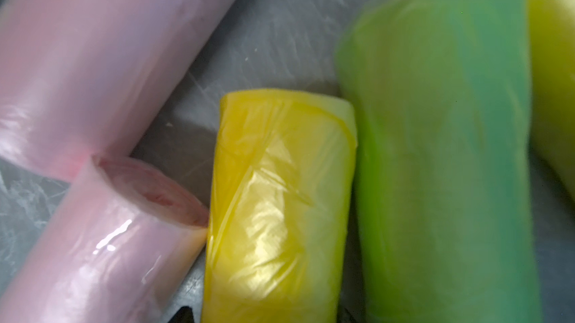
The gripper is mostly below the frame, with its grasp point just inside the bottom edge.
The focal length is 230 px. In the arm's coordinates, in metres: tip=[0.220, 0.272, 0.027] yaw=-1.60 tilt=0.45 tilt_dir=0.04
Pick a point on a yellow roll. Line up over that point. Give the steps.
Yellow roll: at (273, 220)
Going straight down, the gripper lands at: (263, 319)
Offset right in the picture ≈ 0.004 m
Offset up in the picture ≈ 0.043 m
Picture right, in the arm's axes = (cos(yaw), sin(yaw)) = (cos(-1.60), sin(-1.60)) = (-0.029, -1.000)
Picture up, in the arm's axes = (-sin(yaw), cos(yaw)) = (1.000, -0.029)
Move = offset right × picture right + offset up × picture up = 0.004 × (-0.029, -1.000) + 0.043 × (1.000, -0.029) = (0.043, -0.005) m
Target = tip + move = (0.220, 0.272) + (0.043, -0.005) = (0.263, 0.267) m
Distance to move = √(0.043² + (-0.005)²) = 0.043 m
Already lined up (within 0.02 m)? 0.043 ≥ 0.02, so no
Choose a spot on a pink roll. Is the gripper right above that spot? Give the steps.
Pink roll: at (102, 272)
Going straight down, the gripper lands at: (263, 319)
Offset right in the picture ≈ -0.045 m
Offset up in the picture ≈ 0.029 m
Picture right, in the arm's axes = (cos(yaw), sin(yaw)) = (cos(-1.60), sin(-1.60)) = (-0.029, -1.000)
Picture up, in the arm's axes = (-sin(yaw), cos(yaw)) = (1.000, -0.029)
Move = offset right × picture right + offset up × picture up = -0.045 × (-0.029, -1.000) + 0.029 × (1.000, -0.029) = (0.030, 0.044) m
Target = tip + move = (0.220, 0.272) + (0.030, 0.044) = (0.250, 0.316) m
Distance to move = √(0.030² + 0.044²) = 0.053 m
Lined up (within 0.02 m)? 0.053 ≥ 0.02, so no
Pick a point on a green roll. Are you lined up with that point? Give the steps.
Green roll: at (446, 202)
Going straight down, the gripper lands at: (263, 319)
Offset right in the picture ≈ 0.054 m
Offset up in the picture ≈ 0.049 m
Picture right, in the arm's axes = (cos(yaw), sin(yaw)) = (cos(-1.60), sin(-1.60)) = (-0.029, -1.000)
Picture up, in the arm's axes = (-sin(yaw), cos(yaw)) = (1.000, -0.029)
Move = offset right × picture right + offset up × picture up = 0.054 × (-0.029, -1.000) + 0.049 × (1.000, -0.029) = (0.047, -0.055) m
Target = tip + move = (0.220, 0.272) + (0.047, -0.055) = (0.267, 0.217) m
Distance to move = √(0.047² + (-0.055)²) = 0.072 m
Lined up (within 0.02 m)? 0.072 ≥ 0.02, so no
